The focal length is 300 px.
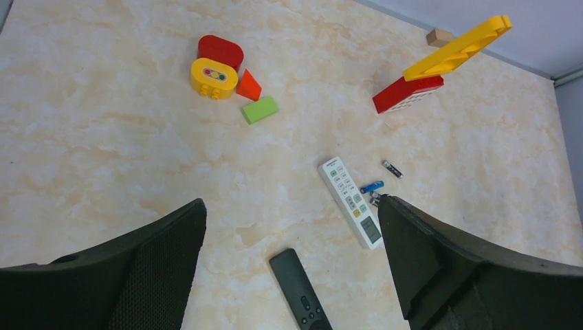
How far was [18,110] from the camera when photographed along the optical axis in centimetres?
33.8

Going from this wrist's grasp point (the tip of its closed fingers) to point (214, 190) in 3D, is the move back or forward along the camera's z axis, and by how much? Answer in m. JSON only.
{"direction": "forward", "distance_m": 0.249}

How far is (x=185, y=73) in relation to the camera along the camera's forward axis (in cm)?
42.1

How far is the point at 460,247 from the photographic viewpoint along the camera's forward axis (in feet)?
0.293

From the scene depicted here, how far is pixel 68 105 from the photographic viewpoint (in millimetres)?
357

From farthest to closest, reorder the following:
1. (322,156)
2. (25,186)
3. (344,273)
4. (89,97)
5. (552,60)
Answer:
(552,60) > (322,156) > (344,273) > (89,97) > (25,186)

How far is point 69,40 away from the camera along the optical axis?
0.374 m

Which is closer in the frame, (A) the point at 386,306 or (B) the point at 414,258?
(B) the point at 414,258

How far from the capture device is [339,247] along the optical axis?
447mm

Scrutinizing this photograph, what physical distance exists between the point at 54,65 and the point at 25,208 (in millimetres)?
175

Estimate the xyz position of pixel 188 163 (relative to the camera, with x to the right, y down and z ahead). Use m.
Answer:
(-0.143, -0.001, 0.394)

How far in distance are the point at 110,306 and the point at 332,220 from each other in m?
0.400

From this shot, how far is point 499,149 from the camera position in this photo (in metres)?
0.639

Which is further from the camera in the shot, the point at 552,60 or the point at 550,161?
the point at 552,60

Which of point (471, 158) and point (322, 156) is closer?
point (322, 156)

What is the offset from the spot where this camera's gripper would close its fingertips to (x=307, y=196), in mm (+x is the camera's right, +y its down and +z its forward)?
(17, 28, 297)

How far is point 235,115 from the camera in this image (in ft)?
1.424

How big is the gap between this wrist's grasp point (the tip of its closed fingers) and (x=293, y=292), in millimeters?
286

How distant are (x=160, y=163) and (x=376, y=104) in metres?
0.370

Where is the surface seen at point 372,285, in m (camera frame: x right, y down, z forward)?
(0.116, 0.184, 0.452)

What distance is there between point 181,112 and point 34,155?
170mm

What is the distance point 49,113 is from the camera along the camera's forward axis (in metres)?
0.348

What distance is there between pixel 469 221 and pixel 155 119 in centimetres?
56.6

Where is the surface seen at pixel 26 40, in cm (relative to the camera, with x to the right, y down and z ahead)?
(-32.7, -15.1, 35.7)

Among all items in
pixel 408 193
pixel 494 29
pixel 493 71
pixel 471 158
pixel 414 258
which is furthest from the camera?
pixel 493 71

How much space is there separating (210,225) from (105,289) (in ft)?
1.086

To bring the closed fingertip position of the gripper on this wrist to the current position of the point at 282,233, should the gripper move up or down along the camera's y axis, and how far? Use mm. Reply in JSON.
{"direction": "down", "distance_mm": 77}
